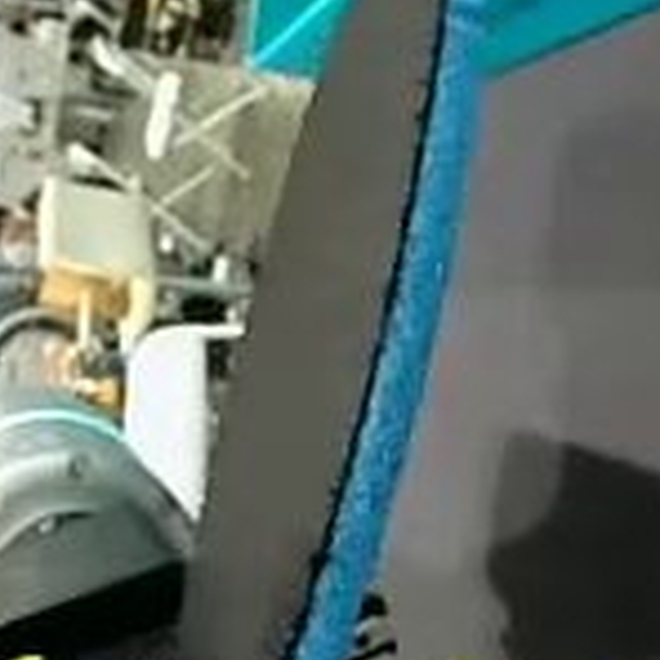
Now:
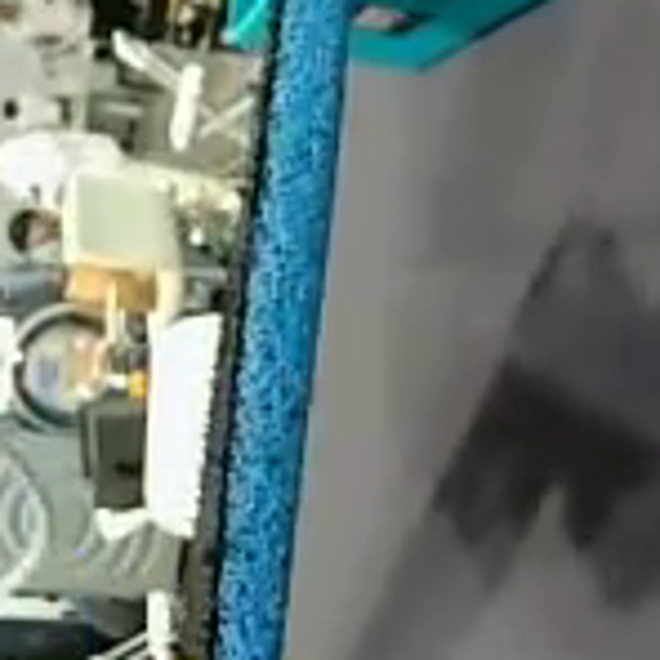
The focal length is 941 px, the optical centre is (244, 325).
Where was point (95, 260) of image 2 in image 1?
[70, 265]
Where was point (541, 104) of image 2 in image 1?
[556, 145]
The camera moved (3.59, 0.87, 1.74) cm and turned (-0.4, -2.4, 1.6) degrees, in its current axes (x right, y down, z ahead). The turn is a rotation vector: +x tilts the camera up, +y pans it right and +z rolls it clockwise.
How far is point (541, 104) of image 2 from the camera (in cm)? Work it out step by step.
In image 1: (556, 145)
Lens distortion: too large to triangulate
Estimated depth ≈ 49.2 cm
